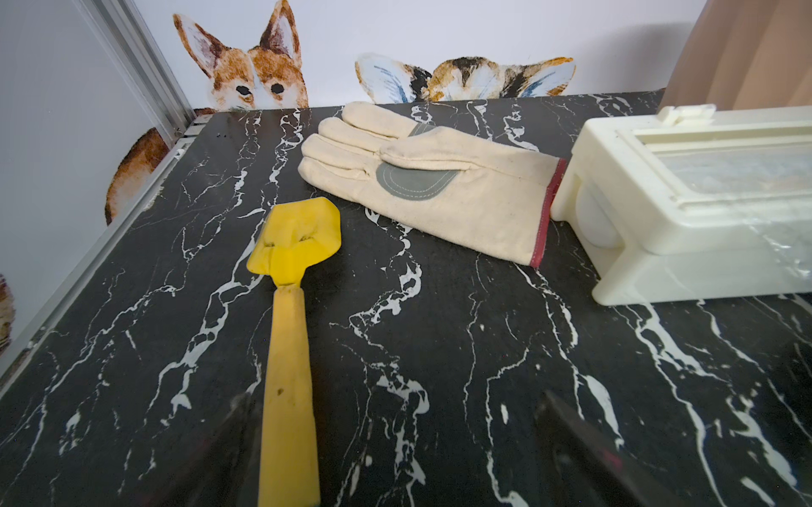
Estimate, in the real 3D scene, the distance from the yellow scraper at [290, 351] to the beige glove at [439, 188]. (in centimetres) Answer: 17 cm
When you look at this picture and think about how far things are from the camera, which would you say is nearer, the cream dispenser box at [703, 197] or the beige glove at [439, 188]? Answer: the cream dispenser box
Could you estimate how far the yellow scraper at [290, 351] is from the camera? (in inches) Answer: 6 in
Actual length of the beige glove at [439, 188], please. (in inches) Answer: 9 in
